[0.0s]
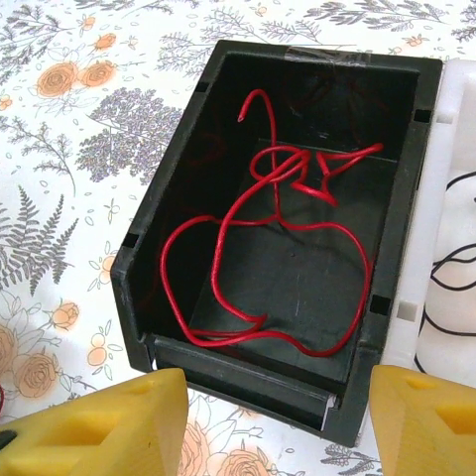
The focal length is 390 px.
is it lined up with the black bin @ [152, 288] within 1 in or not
no

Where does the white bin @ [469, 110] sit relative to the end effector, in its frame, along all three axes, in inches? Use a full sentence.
Seen from the gripper's frame, the fingertips reach the white bin @ [469, 110] by moving 3.7 in to the right, 1.9 in up and 4.9 in forward.

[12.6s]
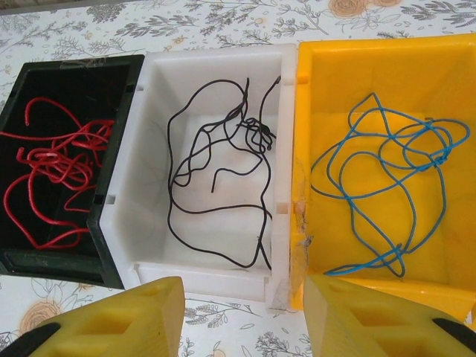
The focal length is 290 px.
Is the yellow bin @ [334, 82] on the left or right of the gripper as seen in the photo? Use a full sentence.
From the hand's current position, the yellow bin @ [334, 82] is to the right.

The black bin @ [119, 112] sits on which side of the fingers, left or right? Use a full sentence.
Relative to the gripper, the black bin @ [119, 112] is on the left.

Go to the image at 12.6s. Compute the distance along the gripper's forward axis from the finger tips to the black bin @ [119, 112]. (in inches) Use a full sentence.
The forward distance from the fingertips along the gripper's axis to the black bin @ [119, 112] is 5.9 in.

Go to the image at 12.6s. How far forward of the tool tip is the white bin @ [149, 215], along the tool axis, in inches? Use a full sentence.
Measured along the approach axis, the fingertips are short of the white bin @ [149, 215] by 4.8 in.

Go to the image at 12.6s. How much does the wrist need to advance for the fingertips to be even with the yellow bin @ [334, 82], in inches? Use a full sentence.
The approach depth from the fingertips to the yellow bin @ [334, 82] is about 6.5 in.

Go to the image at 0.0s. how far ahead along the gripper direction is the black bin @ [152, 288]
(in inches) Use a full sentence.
In the gripper's forward direction, the gap from the tips to the black bin @ [152, 288] measures 3.6 in.

